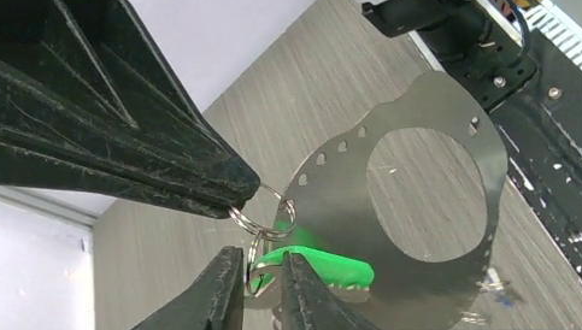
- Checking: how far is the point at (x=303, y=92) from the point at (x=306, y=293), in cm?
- 66.7 centimetres
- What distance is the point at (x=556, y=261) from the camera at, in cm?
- 44.3 centimetres
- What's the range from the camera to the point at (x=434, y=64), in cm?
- 61.6 centimetres
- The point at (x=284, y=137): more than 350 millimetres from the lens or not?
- Yes
